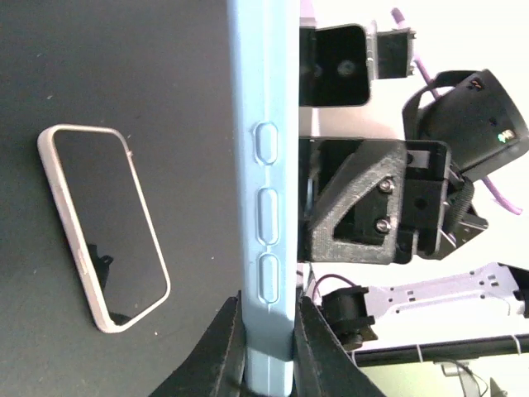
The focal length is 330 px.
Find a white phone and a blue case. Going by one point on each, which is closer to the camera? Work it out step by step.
White phone: pixel (87, 160), depth ~ 23.7 cm
Blue case: pixel (263, 25), depth ~ 5.6 cm
Compare the depths: 5.6 < 23.7
Closer to the camera: blue case
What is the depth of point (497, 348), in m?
0.750
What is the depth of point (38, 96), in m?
0.225
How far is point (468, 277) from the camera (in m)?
0.443
